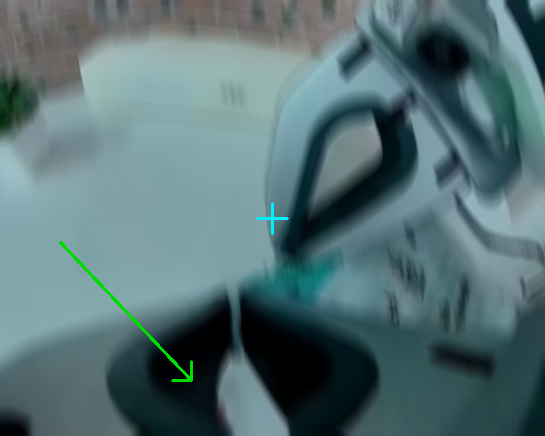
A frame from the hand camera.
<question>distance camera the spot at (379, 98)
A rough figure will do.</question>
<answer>roughly 0.08 meters</answer>
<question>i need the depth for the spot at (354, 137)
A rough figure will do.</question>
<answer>roughly 0.26 meters</answer>
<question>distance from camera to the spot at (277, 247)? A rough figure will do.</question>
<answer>roughly 0.12 meters</answer>
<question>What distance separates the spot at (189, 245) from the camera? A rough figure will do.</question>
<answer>roughly 0.13 meters</answer>
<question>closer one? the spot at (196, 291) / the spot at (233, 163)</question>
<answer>the spot at (196, 291)</answer>
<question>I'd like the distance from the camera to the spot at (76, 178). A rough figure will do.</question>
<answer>roughly 0.13 meters</answer>
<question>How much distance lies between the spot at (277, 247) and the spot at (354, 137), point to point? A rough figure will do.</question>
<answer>roughly 0.21 meters</answer>
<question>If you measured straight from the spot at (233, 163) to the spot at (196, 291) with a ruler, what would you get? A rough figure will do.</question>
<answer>roughly 0.11 meters</answer>
